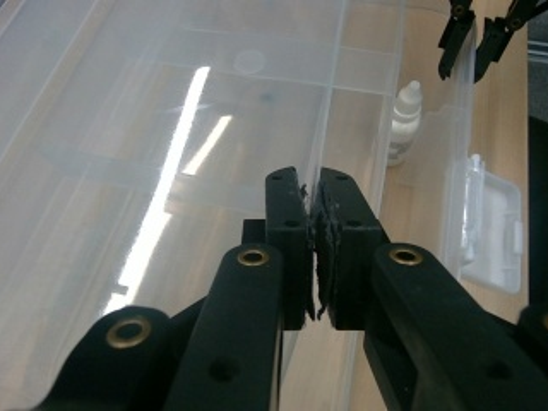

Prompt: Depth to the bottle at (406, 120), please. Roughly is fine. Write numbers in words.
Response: Ten inches

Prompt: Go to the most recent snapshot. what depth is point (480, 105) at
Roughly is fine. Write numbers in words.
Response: Thirteen inches

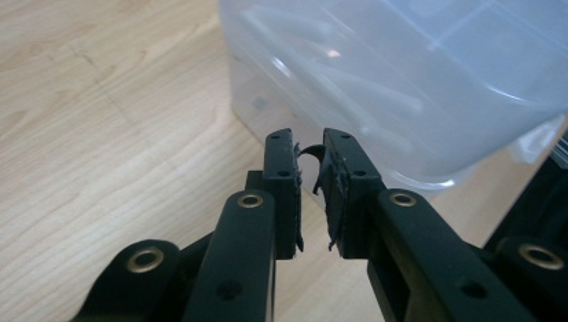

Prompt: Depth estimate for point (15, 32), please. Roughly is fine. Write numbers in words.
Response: Eleven inches

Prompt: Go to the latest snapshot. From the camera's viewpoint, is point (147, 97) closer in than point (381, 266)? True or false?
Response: False

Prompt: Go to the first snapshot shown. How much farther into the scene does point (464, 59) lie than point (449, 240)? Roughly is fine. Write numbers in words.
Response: Two inches

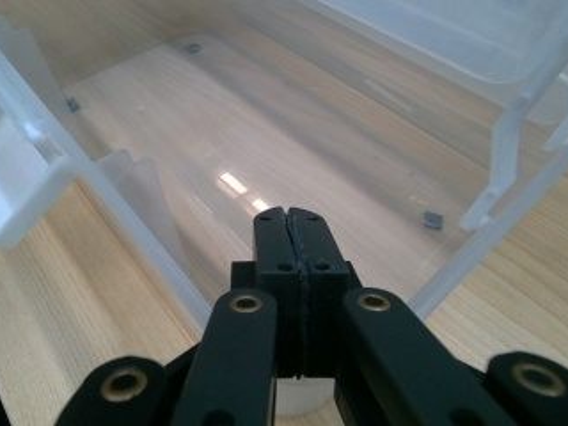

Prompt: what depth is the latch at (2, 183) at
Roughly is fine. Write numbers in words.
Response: Six inches

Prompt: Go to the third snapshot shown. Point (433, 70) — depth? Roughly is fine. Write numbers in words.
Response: Thirteen inches

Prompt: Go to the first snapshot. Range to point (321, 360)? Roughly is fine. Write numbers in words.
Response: Ten inches

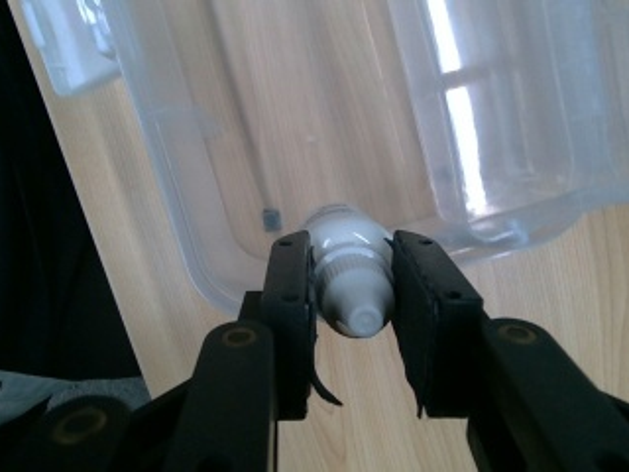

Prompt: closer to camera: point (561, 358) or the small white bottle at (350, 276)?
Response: Point (561, 358)

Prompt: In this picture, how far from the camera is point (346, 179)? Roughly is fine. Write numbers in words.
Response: Eleven inches

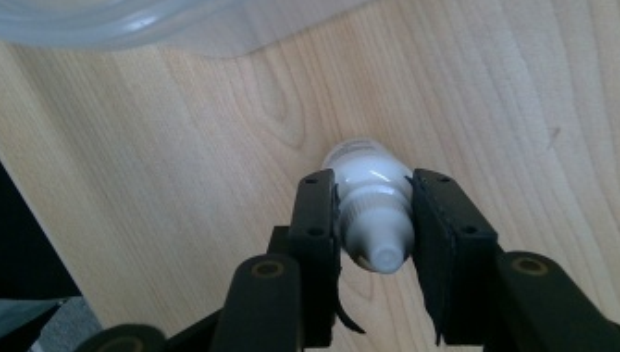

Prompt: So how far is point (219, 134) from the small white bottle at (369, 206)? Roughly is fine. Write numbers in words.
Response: Four inches

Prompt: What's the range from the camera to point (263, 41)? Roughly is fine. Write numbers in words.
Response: Six inches

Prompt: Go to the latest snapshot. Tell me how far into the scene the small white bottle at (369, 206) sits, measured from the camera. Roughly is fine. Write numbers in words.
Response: Four inches

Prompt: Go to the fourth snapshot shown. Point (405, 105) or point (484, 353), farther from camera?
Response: Point (405, 105)

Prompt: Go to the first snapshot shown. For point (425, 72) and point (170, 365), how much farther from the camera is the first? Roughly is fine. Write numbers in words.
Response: Twelve inches

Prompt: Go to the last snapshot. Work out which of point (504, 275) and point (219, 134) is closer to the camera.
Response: Point (504, 275)

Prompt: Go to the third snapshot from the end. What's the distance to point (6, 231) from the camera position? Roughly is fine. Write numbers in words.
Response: Six inches

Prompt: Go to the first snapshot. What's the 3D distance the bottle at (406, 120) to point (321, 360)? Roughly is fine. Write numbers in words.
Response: Seven inches

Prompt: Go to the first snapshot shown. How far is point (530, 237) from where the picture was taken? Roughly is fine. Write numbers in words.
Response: Thirteen inches

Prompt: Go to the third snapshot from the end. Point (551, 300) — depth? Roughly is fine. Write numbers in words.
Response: Eight inches

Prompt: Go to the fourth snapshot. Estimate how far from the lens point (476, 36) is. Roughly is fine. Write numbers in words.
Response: Eleven inches

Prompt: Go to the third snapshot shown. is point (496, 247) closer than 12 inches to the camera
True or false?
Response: True

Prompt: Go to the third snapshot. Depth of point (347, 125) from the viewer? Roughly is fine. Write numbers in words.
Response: Eleven inches

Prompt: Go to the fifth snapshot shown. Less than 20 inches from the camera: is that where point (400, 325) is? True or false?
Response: True

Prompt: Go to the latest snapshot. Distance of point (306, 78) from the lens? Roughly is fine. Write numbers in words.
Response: Six inches

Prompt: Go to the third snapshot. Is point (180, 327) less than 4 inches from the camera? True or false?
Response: False

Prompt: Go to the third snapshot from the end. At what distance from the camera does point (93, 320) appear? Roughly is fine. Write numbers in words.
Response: Eight inches

